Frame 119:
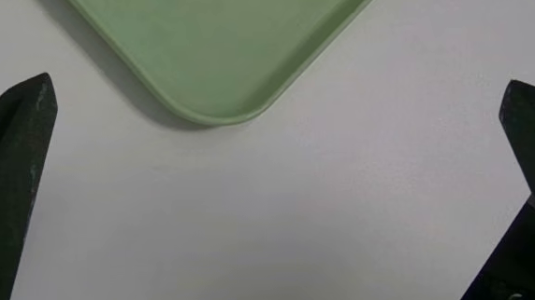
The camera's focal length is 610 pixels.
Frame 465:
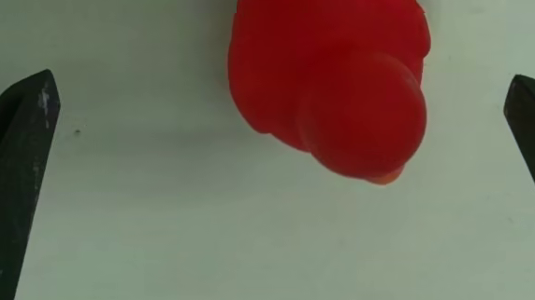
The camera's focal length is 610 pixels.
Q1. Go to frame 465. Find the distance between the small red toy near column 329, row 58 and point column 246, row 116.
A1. Around 27 mm, point to point.

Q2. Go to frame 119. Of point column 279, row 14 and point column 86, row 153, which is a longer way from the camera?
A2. Looks like point column 279, row 14.

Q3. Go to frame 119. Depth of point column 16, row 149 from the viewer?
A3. Roughly 96 mm.

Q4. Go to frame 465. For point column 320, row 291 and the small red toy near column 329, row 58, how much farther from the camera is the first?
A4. That's about 56 mm.

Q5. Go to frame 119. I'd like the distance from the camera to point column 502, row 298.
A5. Close to 443 mm.

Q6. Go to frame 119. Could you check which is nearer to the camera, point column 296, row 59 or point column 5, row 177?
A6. The closer one is point column 5, row 177.

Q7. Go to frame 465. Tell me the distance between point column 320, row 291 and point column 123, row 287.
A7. roughly 57 mm

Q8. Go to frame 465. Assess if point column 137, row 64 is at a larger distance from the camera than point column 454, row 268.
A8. no

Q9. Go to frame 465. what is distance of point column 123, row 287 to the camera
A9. Point column 123, row 287 sits about 170 mm away.

